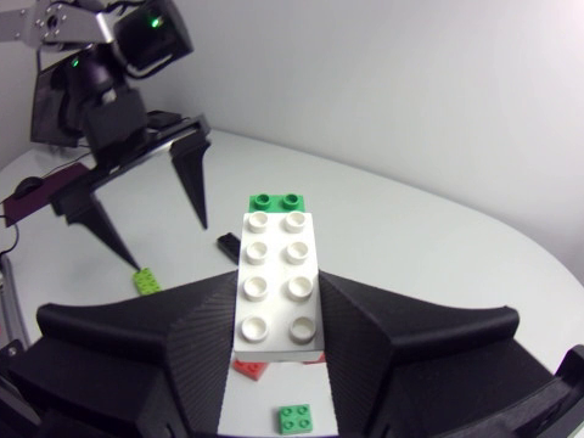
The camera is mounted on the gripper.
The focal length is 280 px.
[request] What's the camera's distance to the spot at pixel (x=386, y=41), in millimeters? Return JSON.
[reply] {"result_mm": 574}
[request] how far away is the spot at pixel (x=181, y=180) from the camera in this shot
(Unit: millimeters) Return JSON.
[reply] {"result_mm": 230}
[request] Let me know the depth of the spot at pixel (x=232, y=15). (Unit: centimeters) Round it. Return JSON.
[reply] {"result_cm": 76}
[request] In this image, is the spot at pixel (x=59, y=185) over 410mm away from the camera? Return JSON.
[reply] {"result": true}
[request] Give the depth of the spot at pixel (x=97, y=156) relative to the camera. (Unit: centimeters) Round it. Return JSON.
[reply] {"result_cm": 17}
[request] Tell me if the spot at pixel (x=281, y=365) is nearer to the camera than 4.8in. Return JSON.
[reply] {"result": false}
